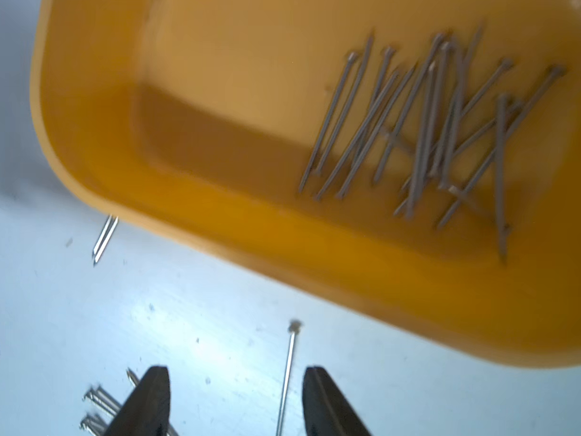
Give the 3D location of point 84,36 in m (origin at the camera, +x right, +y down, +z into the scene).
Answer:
(-0.097, -0.080, 0.132)

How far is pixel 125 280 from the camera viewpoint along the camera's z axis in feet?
0.639

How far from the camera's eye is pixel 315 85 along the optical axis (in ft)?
0.577

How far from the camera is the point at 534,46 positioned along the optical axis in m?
0.172

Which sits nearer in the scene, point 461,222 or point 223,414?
point 461,222

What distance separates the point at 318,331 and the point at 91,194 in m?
0.141

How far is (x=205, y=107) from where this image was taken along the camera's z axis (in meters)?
0.179

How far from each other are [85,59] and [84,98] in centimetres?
1.7

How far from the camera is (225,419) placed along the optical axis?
20.3cm

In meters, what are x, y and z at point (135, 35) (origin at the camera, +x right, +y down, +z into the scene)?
(-0.089, -0.098, 0.166)

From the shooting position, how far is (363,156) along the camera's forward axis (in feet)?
0.587

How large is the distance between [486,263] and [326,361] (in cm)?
9.5

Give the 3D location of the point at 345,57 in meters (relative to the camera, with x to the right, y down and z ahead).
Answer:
(0.028, -0.080, 0.174)

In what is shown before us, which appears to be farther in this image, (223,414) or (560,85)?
(223,414)

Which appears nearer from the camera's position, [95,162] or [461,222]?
[95,162]

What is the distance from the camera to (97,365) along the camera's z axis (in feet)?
0.664

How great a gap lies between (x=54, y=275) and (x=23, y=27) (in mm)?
157

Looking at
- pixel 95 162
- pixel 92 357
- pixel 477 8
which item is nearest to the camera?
pixel 95 162

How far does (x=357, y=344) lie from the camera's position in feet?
0.640

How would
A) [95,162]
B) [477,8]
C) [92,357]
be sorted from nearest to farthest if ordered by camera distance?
[95,162]
[477,8]
[92,357]

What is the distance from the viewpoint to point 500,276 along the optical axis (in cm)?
16.4

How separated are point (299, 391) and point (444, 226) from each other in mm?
119

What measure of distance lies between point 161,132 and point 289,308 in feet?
0.409
